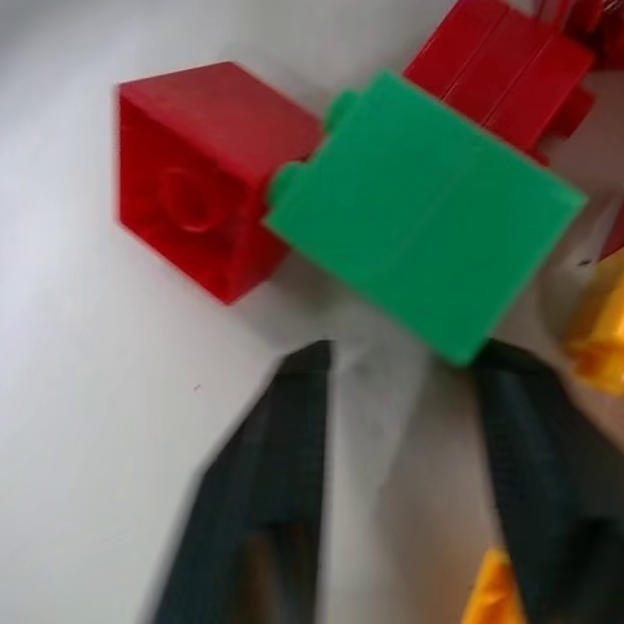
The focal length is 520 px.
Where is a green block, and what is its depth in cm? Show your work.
Position in the image: (414, 204)
Edge pixels: (326, 140), (525, 284)
Span in pixels = √((525 − 326)² + (284 − 140)²) = 246 px
Actual span ≈ 3.7 cm
Depth = focal length × actual span ÷ span in pixels = 520 × 3.7 ÷ 246 = 7.8 cm
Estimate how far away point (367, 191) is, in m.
0.078
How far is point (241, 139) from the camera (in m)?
0.086
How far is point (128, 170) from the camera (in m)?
0.092
